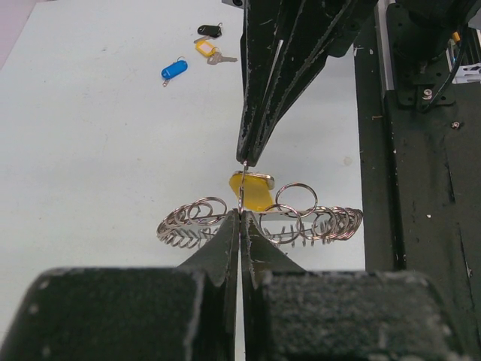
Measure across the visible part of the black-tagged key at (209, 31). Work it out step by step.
Real size ≈ 4.4 cm
Edge pixels: (198, 33), (221, 30)
Size in the image = sqrt((221 - 198)^2 + (33 - 30)^2) = 23 px
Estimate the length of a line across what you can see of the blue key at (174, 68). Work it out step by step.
Real size ≈ 4.8 cm
Edge pixels: (164, 77), (185, 61)
Size in the image = sqrt((185 - 164)^2 + (77 - 61)^2) = 26 px
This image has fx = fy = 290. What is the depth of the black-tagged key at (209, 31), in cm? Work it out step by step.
Distance = focal length * real size / size in the image = 290 * 4.4 / 23 = 55.5 cm
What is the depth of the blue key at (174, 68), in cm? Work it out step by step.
Distance = focal length * real size / size in the image = 290 * 4.8 / 26 = 53.5 cm
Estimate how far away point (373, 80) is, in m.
0.439
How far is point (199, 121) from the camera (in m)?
0.463
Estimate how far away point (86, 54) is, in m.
0.581
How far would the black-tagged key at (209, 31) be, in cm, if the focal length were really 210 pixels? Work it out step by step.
Distance = focal length * real size / size in the image = 210 * 4.4 / 23 = 40.2 cm
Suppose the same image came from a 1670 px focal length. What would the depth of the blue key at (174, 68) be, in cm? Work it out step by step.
Distance = focal length * real size / size in the image = 1670 * 4.8 / 26 = 308.3 cm
